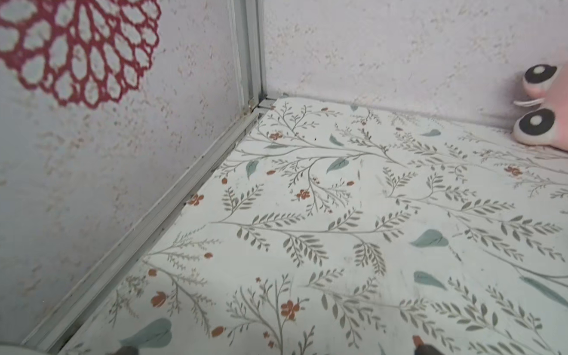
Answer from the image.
[request] Could you check which is nearer to the camera, the point at <404, 175> or the point at <12, 36>?
[reply] The point at <12, 36>
[request] Which is at less depth: the point at <178, 65> or the point at <223, 215>?
[reply] The point at <223, 215>
[request] What's farther from the viewpoint: the point at <87, 76> or the point at <512, 139>?
[reply] The point at <512, 139>
[request] Give the depth of the point at <164, 265> relative to the camera.
[reply] About 22.9cm
[request] Estimate the real-world distance between the point at <512, 139> and the point at <404, 175>.
[reply] About 15.8cm
